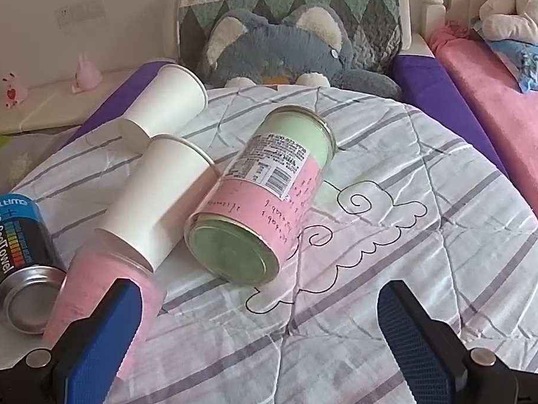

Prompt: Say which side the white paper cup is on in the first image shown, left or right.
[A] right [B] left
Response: [B] left

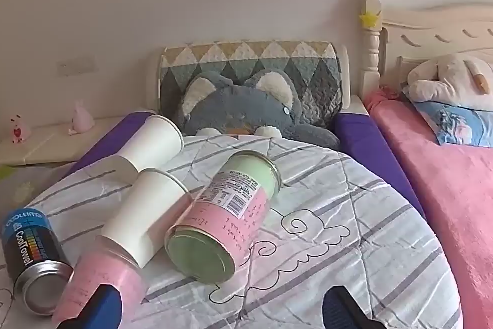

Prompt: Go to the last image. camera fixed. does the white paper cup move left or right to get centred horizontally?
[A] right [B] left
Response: [A] right

